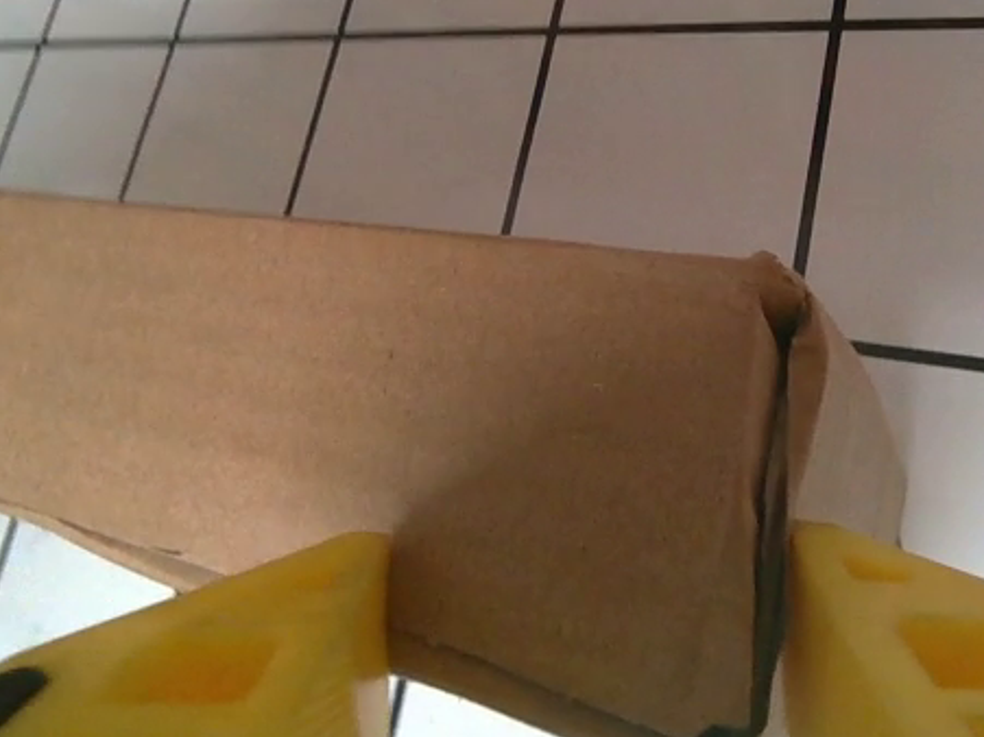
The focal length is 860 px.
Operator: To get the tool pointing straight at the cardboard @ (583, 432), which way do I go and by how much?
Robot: 0.0in to the left, then 0.7in up
